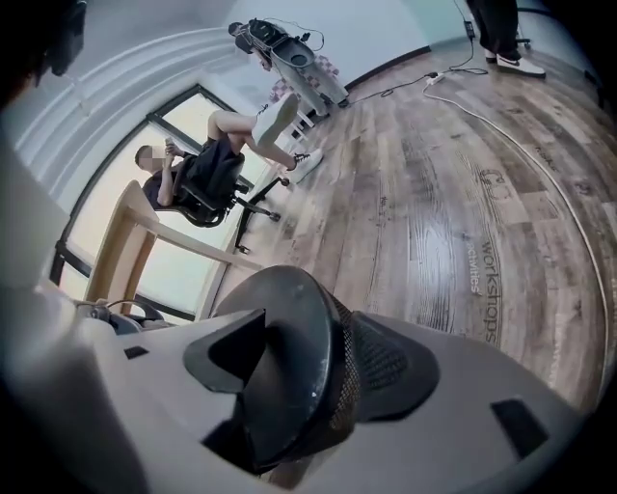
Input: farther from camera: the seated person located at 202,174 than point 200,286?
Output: no
